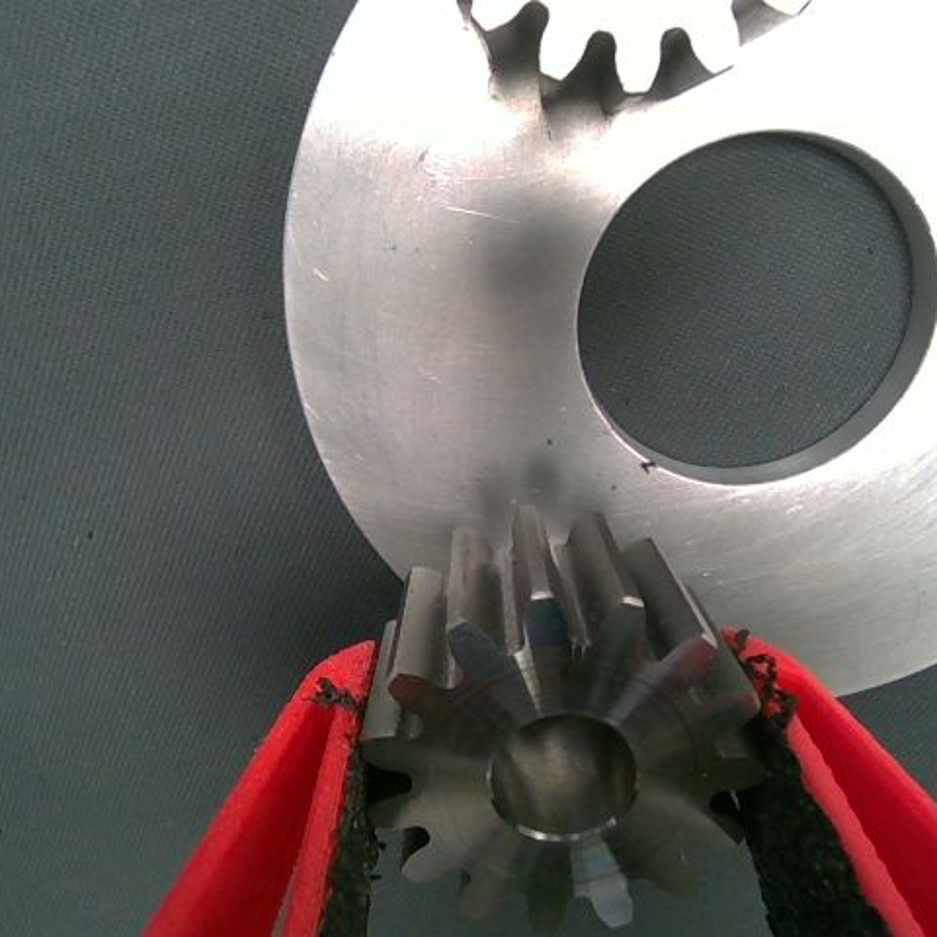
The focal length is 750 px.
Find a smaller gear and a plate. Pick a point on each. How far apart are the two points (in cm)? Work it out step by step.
Smaller gear: at (557, 754), depth ≈ 8.2 cm
Plate: at (436, 391), depth ≈ 11.4 cm
Difference in the image plane ≈ 4.5 cm
Depth difference = 11.4 - 8.2 = 3.2 cm
Distance = √(difference in the image plane² + depth difference²) = √(4.5² + 3.2²) = 5.5 cm
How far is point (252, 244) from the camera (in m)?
0.11
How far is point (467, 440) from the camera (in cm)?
11.6
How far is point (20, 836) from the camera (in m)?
0.16
